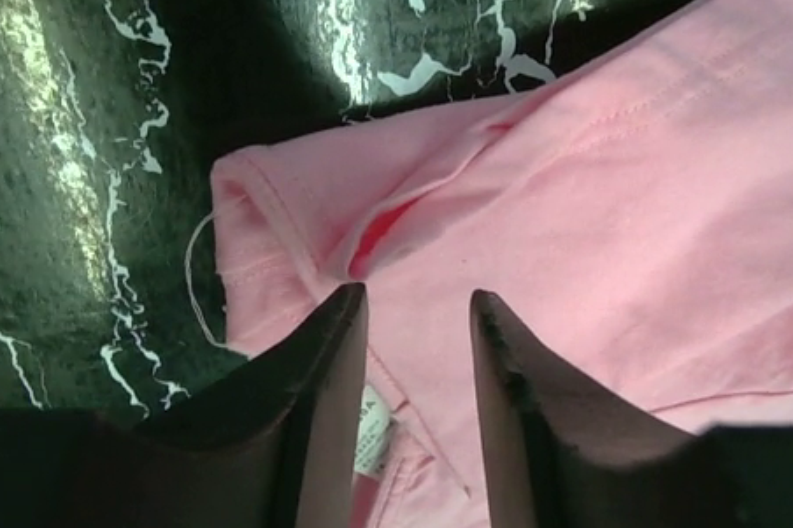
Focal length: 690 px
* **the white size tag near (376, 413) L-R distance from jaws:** left 14mm
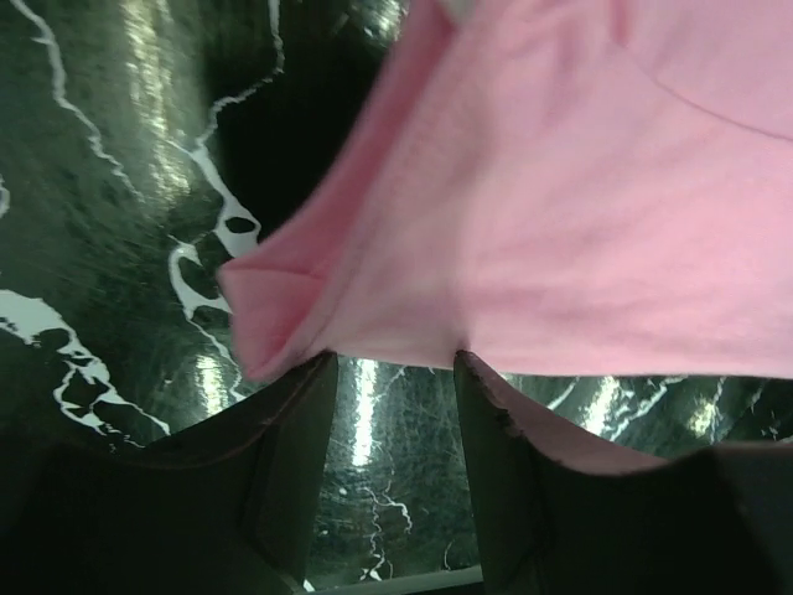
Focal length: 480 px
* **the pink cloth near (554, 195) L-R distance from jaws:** right 43mm
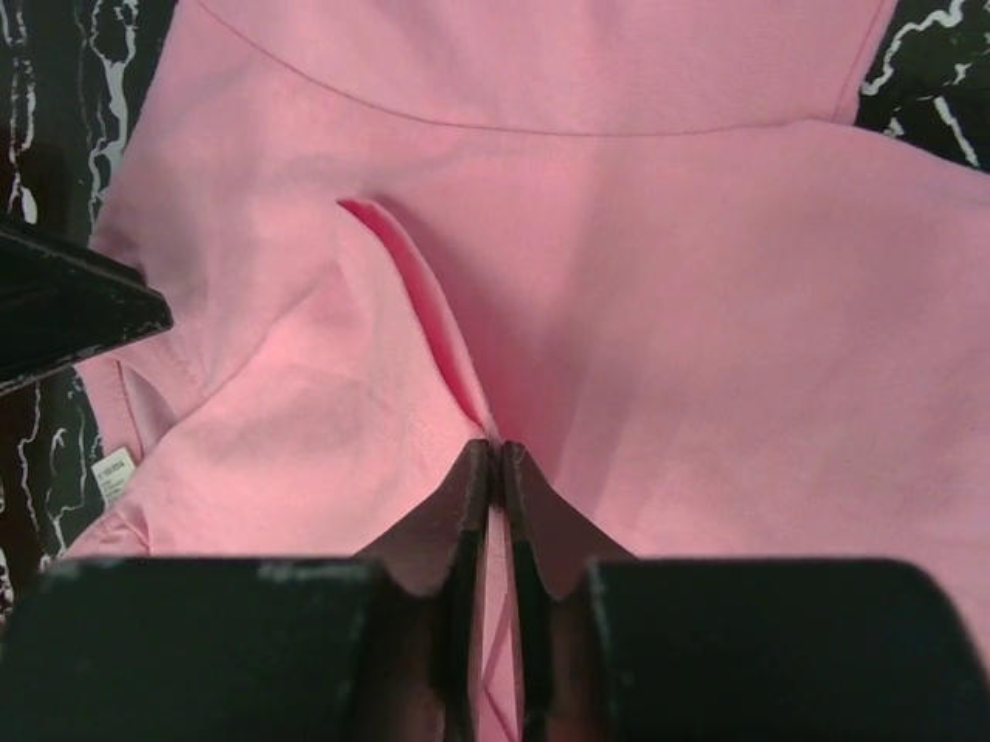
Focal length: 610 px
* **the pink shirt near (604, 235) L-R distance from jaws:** right 30mm
